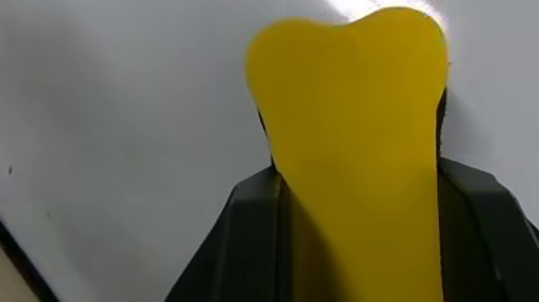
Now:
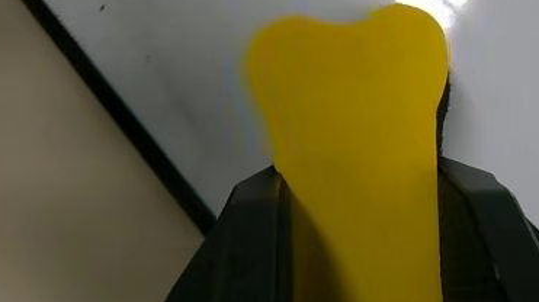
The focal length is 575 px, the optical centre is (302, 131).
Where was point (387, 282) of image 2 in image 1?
moved
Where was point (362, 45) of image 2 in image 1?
moved
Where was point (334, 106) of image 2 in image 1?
moved
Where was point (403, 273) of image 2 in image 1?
moved
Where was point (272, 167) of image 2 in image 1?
on the gripper
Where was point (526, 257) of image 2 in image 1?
on the gripper
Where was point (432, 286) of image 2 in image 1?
moved
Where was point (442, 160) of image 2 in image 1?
on the gripper
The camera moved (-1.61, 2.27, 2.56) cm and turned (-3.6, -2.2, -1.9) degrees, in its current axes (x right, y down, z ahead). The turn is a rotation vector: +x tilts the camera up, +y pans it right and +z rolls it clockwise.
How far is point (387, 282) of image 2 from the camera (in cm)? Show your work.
In image 1: it moved, so can't triangulate
Estimated depth ≈ 8.9 cm
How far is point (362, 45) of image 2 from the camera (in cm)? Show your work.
In image 1: it moved, so can't triangulate
Estimated depth ≈ 9.7 cm
